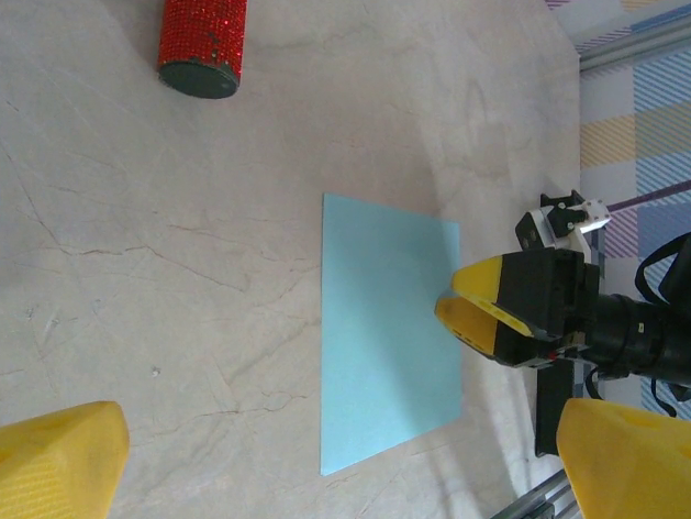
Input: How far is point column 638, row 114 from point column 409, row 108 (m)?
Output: Straight line: 0.625 m.
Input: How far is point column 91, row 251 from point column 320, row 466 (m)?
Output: Straight line: 0.196 m.
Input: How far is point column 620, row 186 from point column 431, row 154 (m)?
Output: Straight line: 0.556 m.
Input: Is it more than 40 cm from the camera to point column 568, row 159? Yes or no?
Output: Yes
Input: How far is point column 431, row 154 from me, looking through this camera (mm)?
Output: It's about 402 mm away.
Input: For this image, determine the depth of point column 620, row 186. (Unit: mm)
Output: Roughly 773 mm.
